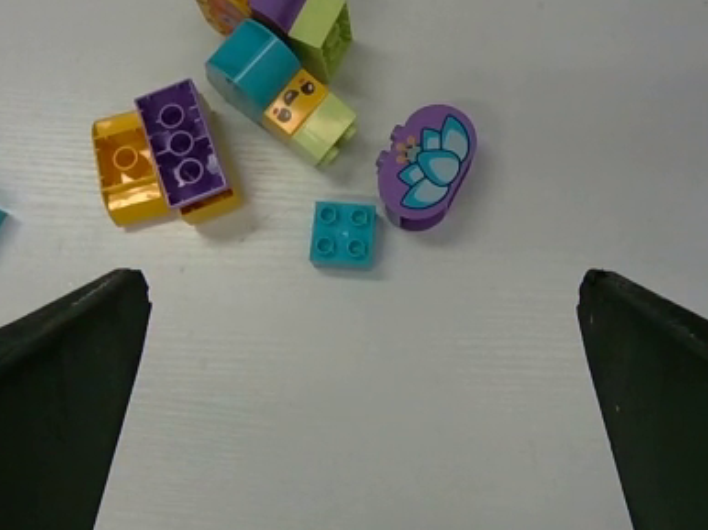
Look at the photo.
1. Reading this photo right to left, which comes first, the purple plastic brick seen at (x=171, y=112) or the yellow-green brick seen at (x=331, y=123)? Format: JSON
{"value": "the yellow-green brick"}
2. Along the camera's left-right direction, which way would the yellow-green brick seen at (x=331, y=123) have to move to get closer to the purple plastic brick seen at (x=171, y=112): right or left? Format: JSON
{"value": "left"}
